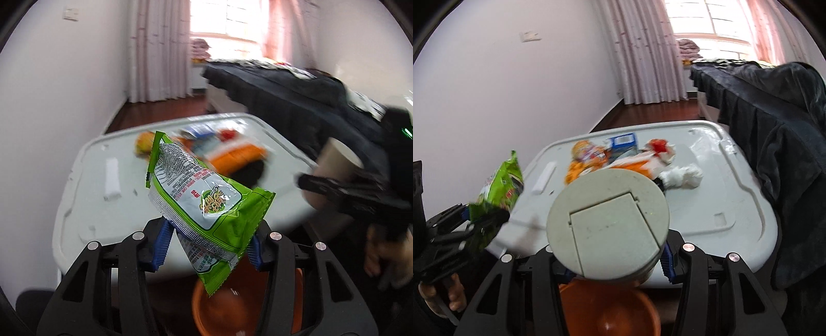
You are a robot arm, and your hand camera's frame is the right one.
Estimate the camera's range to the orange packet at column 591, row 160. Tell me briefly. The camera is separated from the orange packet at column 591, row 160 by 14.5 inches.
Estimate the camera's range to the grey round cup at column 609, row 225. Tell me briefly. The camera is separated from the grey round cup at column 609, row 225 by 2.5 inches.
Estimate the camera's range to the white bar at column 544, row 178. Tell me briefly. The camera is separated from the white bar at column 544, row 178 by 15.9 inches.
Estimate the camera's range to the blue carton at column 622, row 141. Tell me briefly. The camera is separated from the blue carton at column 622, row 141 by 14.0 inches.
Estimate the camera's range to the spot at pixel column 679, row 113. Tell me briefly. The camera is separated from the spot at pixel column 679, row 113 by 58.1 inches.
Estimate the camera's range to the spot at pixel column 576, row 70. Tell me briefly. The camera is separated from the spot at pixel column 576, row 70 by 41.1 inches.
